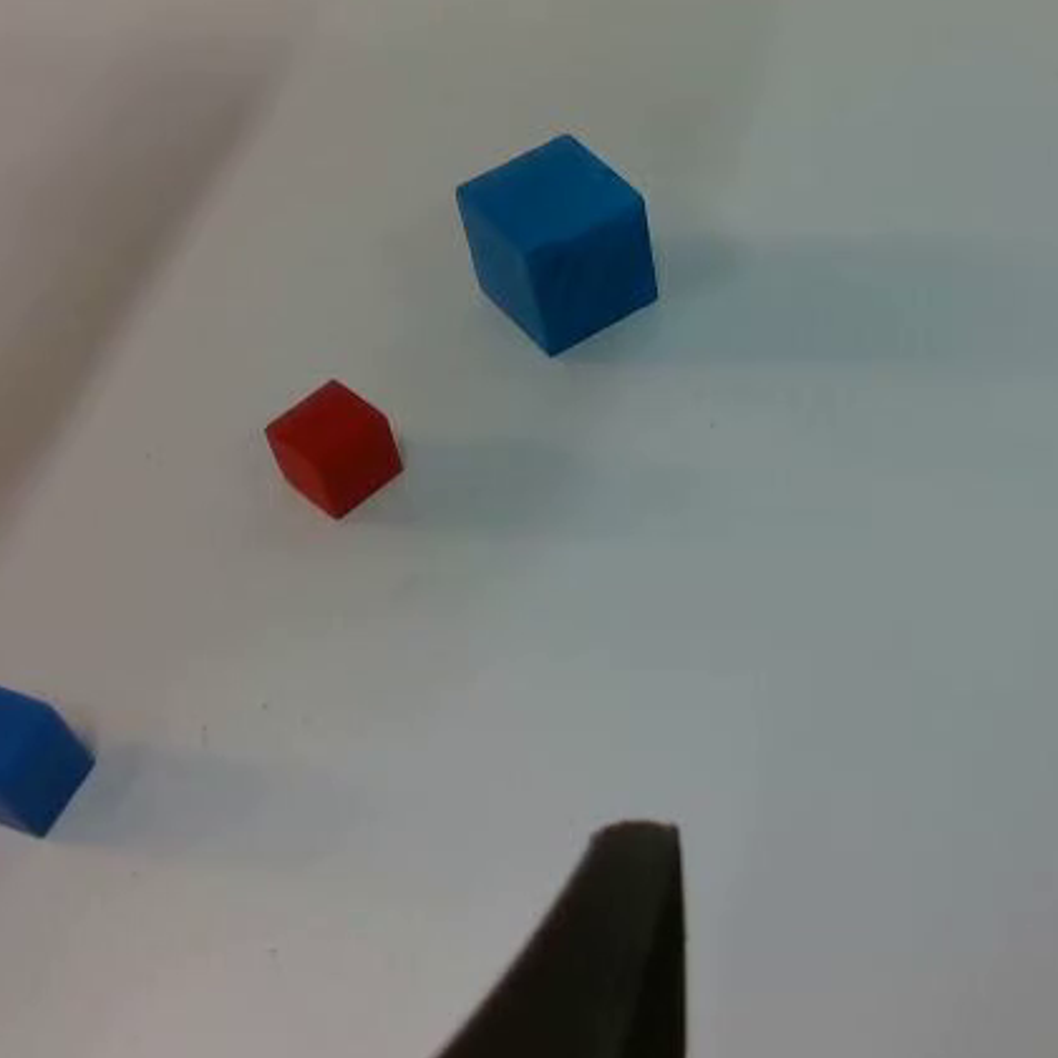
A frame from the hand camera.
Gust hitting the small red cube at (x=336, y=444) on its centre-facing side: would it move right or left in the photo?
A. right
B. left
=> B
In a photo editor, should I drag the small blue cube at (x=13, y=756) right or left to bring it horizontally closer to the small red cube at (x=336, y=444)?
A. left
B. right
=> B
